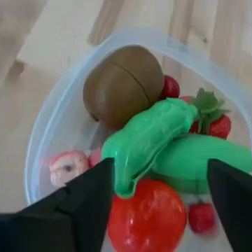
The produce at (146, 136) is at a depth of 12.9 cm.
The camera sees the tupperware at (55, 119) at a depth of 17.7 cm.
The depth of pixel (40, 130) is 17.2 cm.
The distance of the tupperware at (55, 119) from pixel (43, 99) is about 1.8 cm.
The distance between the camera and pixel (69, 191) comes out to 7.2 cm.
Relative to the camera, pixel (89, 240) sits at a depth of 7.1 cm.
The depth of pixel (43, 99) is 17.8 cm.
Pixel (104, 67) lies at roughly 14.6 cm from the camera.
